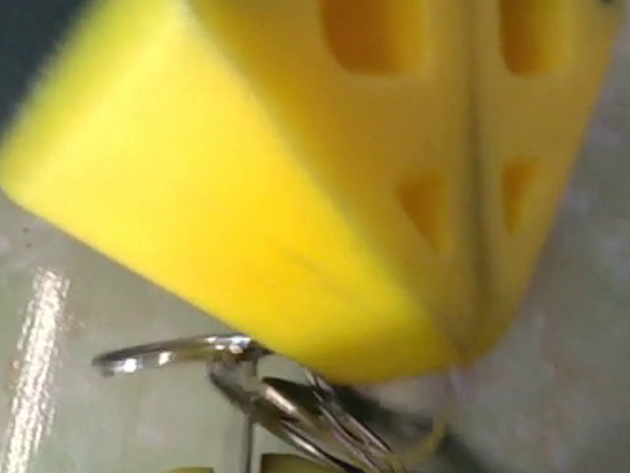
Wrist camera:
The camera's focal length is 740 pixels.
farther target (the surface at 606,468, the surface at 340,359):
the surface at 606,468
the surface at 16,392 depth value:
23 cm
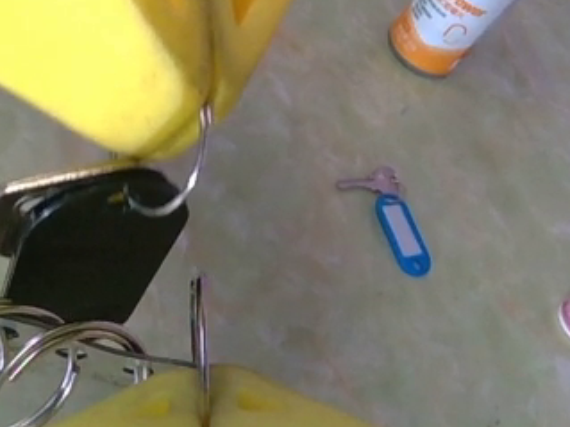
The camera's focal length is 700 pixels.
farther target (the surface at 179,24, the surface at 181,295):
the surface at 181,295
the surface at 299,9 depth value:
46 cm
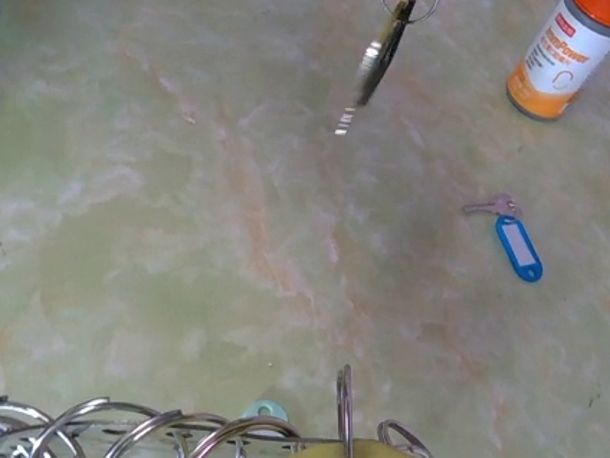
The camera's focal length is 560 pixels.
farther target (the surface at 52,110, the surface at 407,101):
the surface at 407,101
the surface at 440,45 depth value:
46 cm
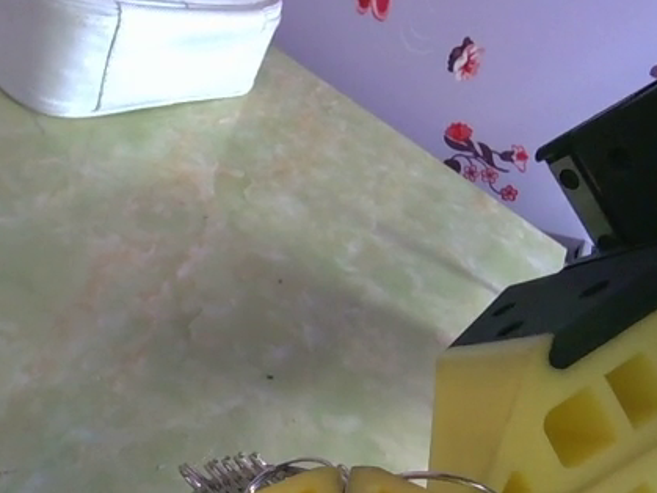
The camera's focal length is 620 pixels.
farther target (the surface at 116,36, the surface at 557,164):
the surface at 116,36
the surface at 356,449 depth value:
35 cm
